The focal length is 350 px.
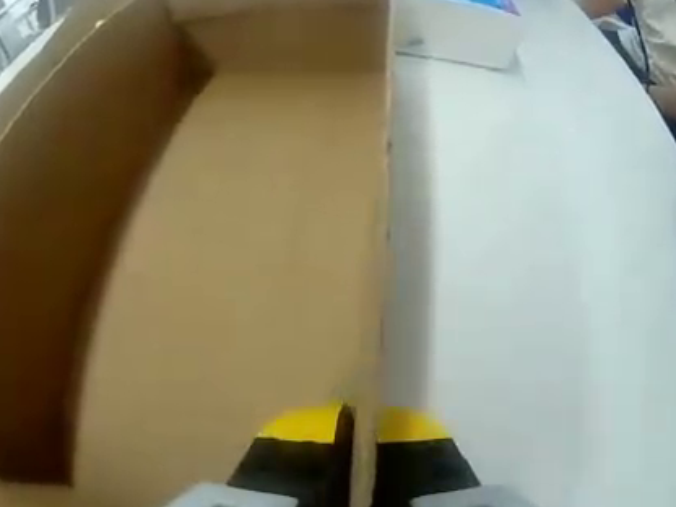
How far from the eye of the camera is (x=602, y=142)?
18.9 cm

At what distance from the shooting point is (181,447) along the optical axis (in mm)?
116

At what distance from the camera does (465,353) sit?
134 millimetres

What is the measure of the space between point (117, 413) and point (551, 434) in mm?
194

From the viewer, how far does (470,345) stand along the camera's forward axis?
0.443ft

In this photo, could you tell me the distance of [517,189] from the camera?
172mm

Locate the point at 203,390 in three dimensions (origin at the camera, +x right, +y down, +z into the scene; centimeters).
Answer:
(-5.6, 5.7, 12.8)

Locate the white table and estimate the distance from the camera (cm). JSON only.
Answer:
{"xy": [556, 283], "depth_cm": 14.5}

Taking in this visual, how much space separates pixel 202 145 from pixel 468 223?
161mm

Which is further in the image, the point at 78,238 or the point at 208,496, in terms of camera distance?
the point at 78,238

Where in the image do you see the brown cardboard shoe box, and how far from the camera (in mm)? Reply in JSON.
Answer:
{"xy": [215, 267], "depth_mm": 154}

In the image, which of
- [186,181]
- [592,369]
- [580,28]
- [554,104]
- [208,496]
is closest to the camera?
[208,496]

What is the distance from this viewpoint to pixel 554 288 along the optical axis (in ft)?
0.471

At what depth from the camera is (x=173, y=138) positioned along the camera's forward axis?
20.0 centimetres

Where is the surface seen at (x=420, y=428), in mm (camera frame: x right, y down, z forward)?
(23, 50, 87)

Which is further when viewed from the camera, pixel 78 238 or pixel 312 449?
pixel 78 238

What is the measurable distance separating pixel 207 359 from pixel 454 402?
0.104 m

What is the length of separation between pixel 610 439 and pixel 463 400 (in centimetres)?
8.3

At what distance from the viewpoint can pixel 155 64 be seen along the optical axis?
0.179 m
